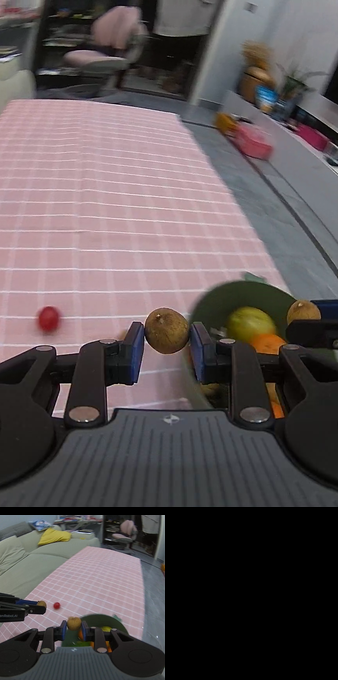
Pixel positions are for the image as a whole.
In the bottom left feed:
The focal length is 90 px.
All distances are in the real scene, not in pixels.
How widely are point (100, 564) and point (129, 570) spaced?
22.7 centimetres

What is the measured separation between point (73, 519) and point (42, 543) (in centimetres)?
81.2

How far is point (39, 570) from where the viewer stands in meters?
0.638

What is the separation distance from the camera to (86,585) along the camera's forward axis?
0.507 meters

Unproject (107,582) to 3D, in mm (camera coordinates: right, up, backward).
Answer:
(143, 85, -528)

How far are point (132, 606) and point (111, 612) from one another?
0.121 meters

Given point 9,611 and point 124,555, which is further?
point 124,555

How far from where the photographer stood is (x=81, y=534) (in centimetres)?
130.0

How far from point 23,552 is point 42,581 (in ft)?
2.085

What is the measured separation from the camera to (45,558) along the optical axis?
0.779 metres

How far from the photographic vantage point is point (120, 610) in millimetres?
399

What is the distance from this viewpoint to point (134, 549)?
2370 millimetres

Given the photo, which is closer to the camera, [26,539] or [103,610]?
[103,610]

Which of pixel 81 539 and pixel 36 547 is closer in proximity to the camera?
pixel 36 547

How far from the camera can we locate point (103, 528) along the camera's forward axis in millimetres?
2090

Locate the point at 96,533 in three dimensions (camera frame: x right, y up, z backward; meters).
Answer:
(0.424, 1.810, -2.244)

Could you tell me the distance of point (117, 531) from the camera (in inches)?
78.61
